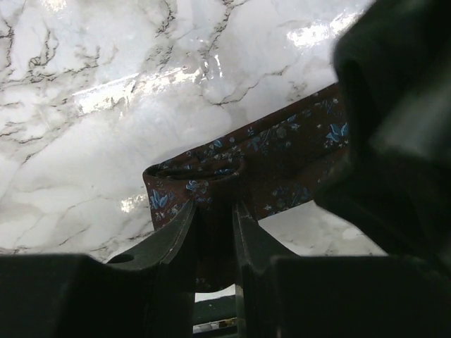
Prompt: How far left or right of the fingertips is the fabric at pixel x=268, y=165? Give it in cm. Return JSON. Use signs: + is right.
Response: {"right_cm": 3.4}

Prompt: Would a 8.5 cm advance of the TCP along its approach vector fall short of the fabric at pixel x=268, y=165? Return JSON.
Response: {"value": false}

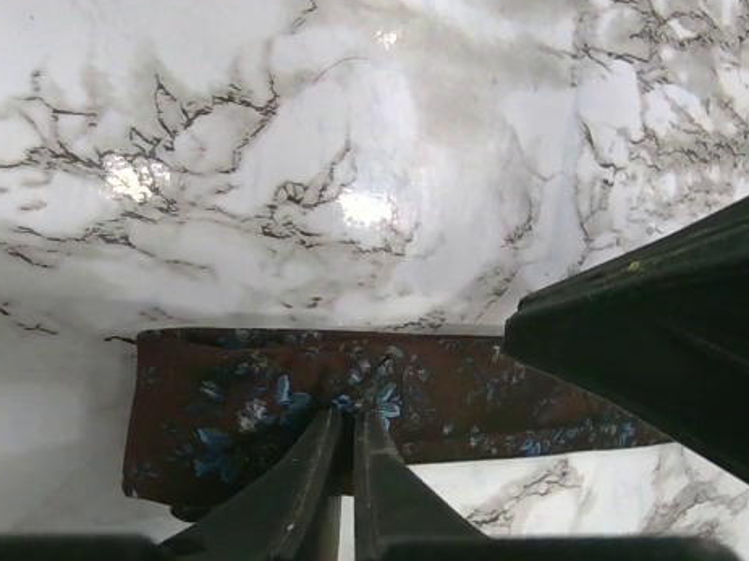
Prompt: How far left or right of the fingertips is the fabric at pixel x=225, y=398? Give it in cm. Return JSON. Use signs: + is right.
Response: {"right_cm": -2.7}

